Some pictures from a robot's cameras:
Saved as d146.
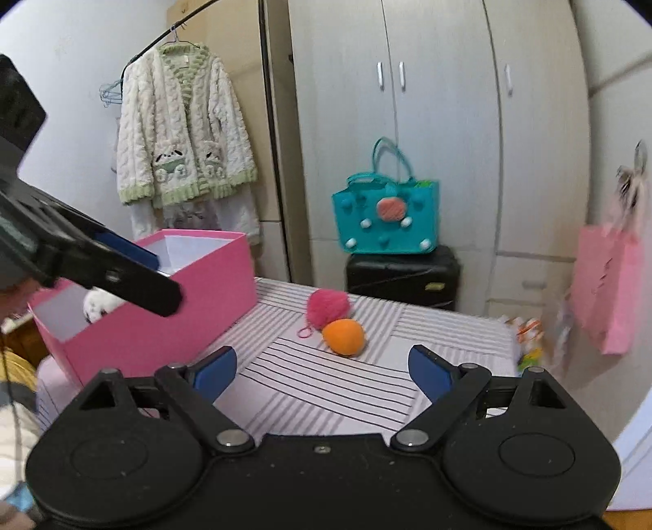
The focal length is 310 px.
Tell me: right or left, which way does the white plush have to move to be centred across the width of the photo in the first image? right
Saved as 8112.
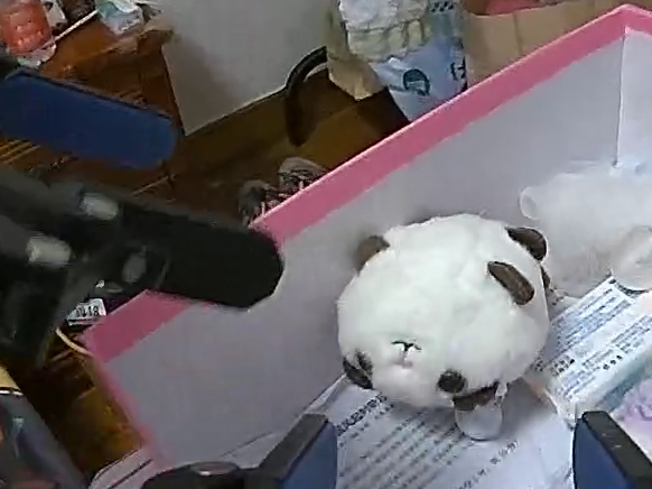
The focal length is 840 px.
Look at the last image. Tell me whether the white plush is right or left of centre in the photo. right
